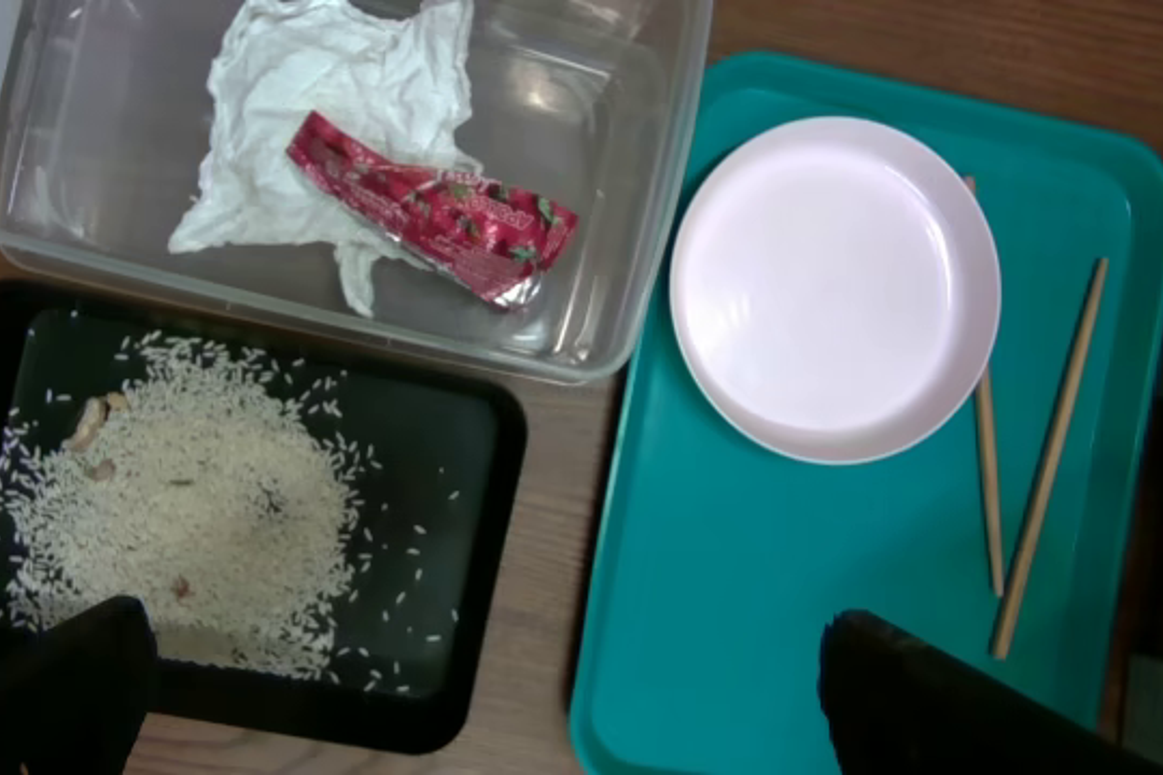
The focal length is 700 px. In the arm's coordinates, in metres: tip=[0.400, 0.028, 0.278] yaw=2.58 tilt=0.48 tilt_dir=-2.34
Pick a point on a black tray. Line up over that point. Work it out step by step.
Black tray: at (442, 423)
Where the gripper would land: (433, 459)
Offset right in the image: about 0.004 m
Offset up in the image: about 0.019 m
Image right, in the arm's axes = (cos(yaw), sin(yaw)) = (cos(2.58), sin(2.58)) = (-0.846, 0.533)
Image up, in the arm's axes = (-sin(yaw), cos(yaw)) = (-0.533, -0.846)
Move = offset right * image right + offset up * image up = 0.004 * (-0.846, 0.533) + 0.019 * (-0.533, -0.846) = (-0.014, -0.014) m
New position = tip + move = (0.400, 0.028) + (-0.014, -0.014) = (0.386, 0.014) m
Distance to move = sqrt((-0.014)^2 + (-0.014)^2) = 0.01980 m
Lined up to begin with (within 0.02 m)? 0.01980 < 0.02, so yes
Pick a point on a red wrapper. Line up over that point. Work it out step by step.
Red wrapper: at (492, 233)
Where the gripper would land: (433, 459)
Offset right in the image: about 0.025 m
Offset up in the image: about 0.112 m
Image right, in the arm's axes = (cos(yaw), sin(yaw)) = (cos(2.58), sin(2.58)) = (-0.846, 0.533)
Image up, in the arm's axes = (-sin(yaw), cos(yaw)) = (-0.533, -0.846)
Move = offset right * image right + offset up * image up = 0.025 * (-0.846, 0.533) + 0.112 * (-0.533, -0.846) = (-0.081, -0.081) m
New position = tip + move = (0.400, 0.028) + (-0.081, -0.081) = (0.319, -0.053) m
Distance to move = sqrt((-0.081)^2 + (-0.081)^2) = 0.115 m
Lined up to begin with (within 0.02 m)? 0.115 >= 0.02, so no
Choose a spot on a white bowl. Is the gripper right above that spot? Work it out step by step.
White bowl: at (836, 270)
Where the gripper would land: (433, 459)
Offset right in the image: about 0.224 m
Offset up in the image: about 0.106 m
Image right, in the arm's axes = (cos(yaw), sin(yaw)) = (cos(2.58), sin(2.58)) = (-0.846, 0.533)
Image up, in the arm's axes = (-sin(yaw), cos(yaw)) = (-0.533, -0.846)
Move = offset right * image right + offset up * image up = 0.224 * (-0.846, 0.533) + 0.106 * (-0.533, -0.846) = (-0.246, 0.030) m
New position = tip + move = (0.400, 0.028) + (-0.246, 0.030) = (0.154, 0.058) m
Distance to move = sqrt((-0.246)^2 + 0.030^2) = 0.248 m
Lined up (within 0.02 m)? 0.248 >= 0.02, so no
